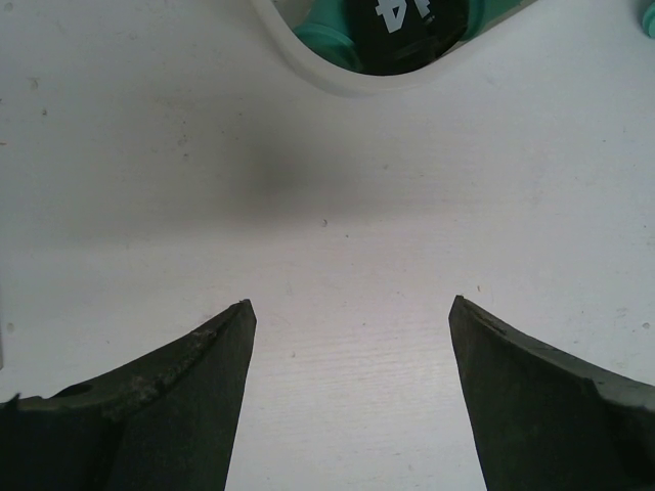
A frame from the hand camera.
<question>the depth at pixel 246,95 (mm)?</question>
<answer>That's 207mm.</answer>
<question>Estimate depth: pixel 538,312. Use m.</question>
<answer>Around 0.246m.</answer>
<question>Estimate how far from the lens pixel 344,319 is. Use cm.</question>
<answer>Its depth is about 23.0cm.</answer>
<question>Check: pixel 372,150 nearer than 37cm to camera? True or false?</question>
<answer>true</answer>
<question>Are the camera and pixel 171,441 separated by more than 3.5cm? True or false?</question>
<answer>true</answer>
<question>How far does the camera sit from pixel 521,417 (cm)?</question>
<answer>The camera is 8.9cm from pixel 521,417.</answer>
